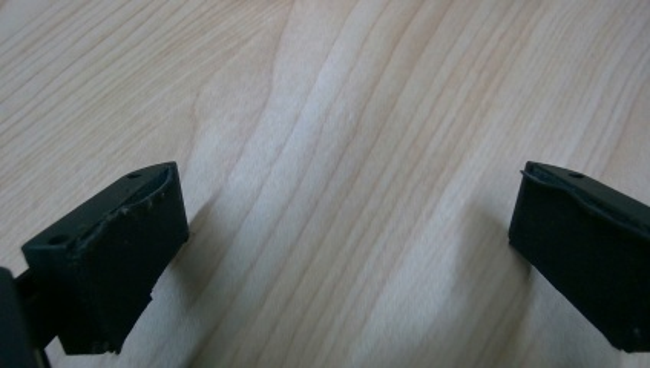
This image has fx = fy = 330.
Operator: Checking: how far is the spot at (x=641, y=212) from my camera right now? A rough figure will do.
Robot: The spot at (x=641, y=212) sits about 0.06 meters away.
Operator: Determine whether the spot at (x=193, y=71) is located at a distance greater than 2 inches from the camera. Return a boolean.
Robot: true
